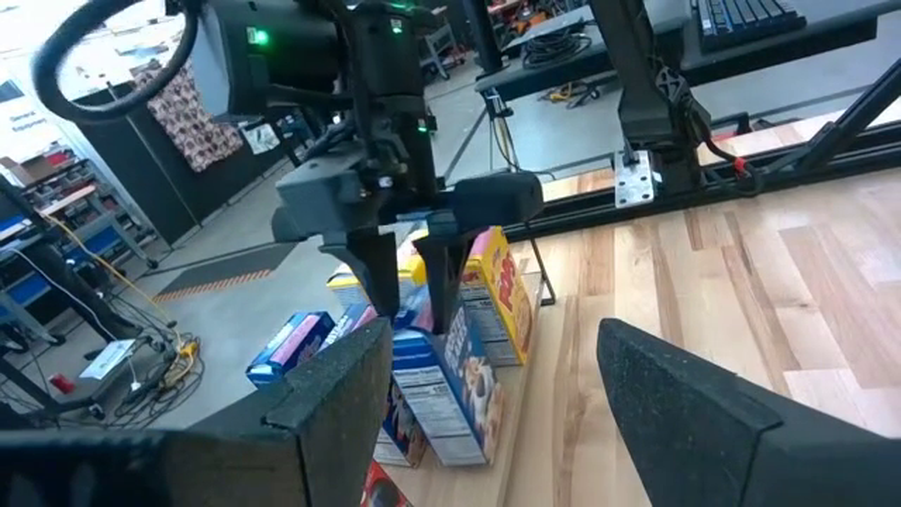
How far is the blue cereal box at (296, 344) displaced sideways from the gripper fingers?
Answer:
left by 13.9 centimetres
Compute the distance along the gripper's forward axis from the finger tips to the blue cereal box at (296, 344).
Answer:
22.6 centimetres
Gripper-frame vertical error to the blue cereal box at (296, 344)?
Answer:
down by 13.6 centimetres
